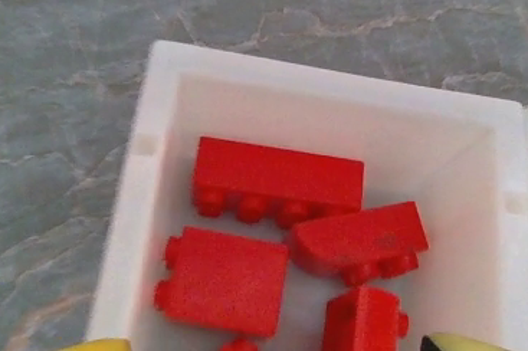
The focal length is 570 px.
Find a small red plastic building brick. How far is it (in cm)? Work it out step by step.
Pixel: (251, 180)
Edges: (193, 174), (361, 200)
Size in pixels = √((361 − 193)² + (200 − 174)²) = 170 px
Real size ≈ 6.3 cm
Distance = focal length × real size / size in pixels = 570 × 6.3 / 170 = 21.1 cm
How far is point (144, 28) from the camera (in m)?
0.26
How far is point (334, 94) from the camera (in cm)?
17.6
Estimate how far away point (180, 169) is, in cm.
22.1
